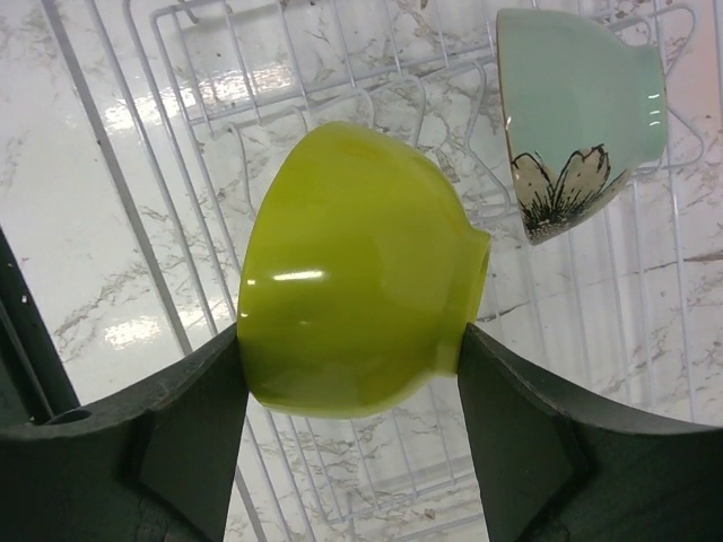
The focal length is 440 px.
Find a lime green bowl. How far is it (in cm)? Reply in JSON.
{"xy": [365, 264], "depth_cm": 12.1}
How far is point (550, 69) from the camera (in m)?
0.186
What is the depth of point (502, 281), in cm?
32.9
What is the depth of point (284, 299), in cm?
11.9
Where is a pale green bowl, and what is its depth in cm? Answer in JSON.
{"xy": [583, 93], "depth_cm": 18.7}
